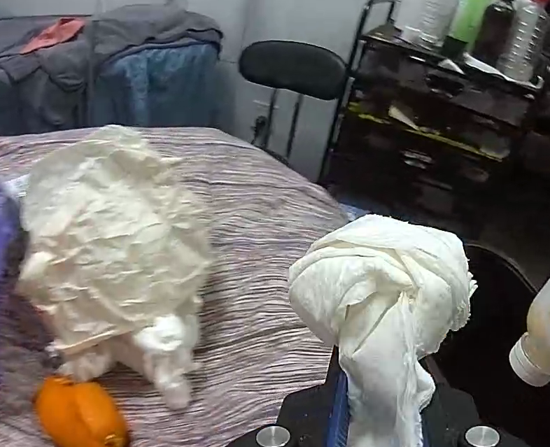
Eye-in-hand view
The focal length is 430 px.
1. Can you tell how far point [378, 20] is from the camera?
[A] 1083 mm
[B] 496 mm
[A] 1083 mm
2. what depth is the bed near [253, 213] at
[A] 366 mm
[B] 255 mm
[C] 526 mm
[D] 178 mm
[A] 366 mm
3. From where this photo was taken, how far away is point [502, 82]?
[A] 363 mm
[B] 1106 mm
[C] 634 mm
[C] 634 mm
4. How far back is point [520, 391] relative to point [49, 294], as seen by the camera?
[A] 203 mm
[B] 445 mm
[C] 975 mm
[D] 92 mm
[A] 203 mm
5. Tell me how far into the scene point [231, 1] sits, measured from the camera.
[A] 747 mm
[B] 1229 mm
[B] 1229 mm
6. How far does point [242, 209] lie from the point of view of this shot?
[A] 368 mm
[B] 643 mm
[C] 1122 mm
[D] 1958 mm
[A] 368 mm
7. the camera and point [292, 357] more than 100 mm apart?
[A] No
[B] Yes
[B] Yes
